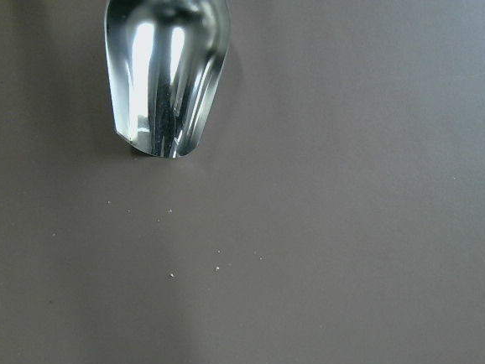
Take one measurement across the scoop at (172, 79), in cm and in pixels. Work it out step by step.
Actual span ≈ 8.7 cm
Opposite edges: (108, 79), (219, 79)
Span in pixels = 219 - 108 = 111 px
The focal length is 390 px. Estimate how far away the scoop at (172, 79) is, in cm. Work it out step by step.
Depth = focal length · actual span / span in pixels = 390 · 8.7 / 111 = 30.6 cm
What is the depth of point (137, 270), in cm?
33.4
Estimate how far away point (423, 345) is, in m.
0.34
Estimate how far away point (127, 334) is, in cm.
33.3
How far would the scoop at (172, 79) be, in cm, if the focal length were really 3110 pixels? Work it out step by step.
Depth = focal length · actual span / span in pixels = 3110 · 8.7 / 111 = 243.8 cm
